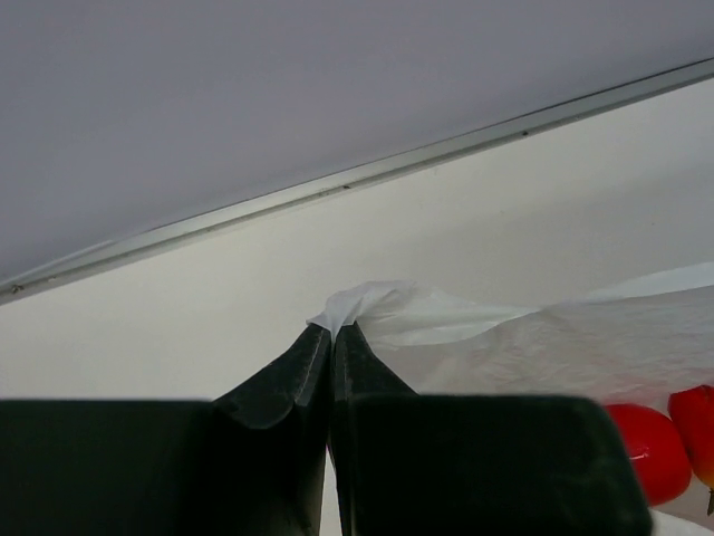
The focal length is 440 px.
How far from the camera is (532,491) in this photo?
0.097 ft

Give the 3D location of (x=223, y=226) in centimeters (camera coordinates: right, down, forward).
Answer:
(-17.4, -6.6, 59.0)

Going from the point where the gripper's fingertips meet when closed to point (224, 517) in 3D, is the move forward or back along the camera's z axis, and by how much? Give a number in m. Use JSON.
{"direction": "back", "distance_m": 0.112}

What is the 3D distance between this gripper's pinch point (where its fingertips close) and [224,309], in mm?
428

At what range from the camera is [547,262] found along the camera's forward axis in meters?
0.53

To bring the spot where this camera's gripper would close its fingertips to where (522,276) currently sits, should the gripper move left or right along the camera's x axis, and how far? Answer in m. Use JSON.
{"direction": "right", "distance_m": 0.211}

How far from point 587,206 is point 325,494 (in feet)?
1.91

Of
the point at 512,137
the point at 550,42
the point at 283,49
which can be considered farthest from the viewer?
the point at 512,137

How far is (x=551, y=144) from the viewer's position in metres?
0.58

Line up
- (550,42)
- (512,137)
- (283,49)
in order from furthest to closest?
(512,137) → (550,42) → (283,49)

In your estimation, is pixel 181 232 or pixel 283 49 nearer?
pixel 283 49

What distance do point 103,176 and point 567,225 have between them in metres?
0.54

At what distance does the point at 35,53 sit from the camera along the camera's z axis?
0.32 meters

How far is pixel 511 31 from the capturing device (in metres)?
0.45

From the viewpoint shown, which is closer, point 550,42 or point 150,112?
point 150,112

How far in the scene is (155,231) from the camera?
0.57m

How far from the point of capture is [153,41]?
13.22 inches

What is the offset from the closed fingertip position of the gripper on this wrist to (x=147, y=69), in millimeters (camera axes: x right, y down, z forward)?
(-163, -186, 206)

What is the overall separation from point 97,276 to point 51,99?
0.946ft

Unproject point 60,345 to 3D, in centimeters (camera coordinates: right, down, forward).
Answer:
(-37.3, 9.1, 55.3)

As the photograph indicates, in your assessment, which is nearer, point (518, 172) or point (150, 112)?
point (150, 112)

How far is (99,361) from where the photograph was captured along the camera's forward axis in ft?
1.77

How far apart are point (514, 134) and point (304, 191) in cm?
29.9

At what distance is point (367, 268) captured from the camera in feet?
1.79

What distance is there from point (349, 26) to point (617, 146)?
1.327ft

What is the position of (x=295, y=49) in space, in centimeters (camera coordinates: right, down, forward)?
(-5.1, -19.9, 38.4)

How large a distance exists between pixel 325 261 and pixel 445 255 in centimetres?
15.1
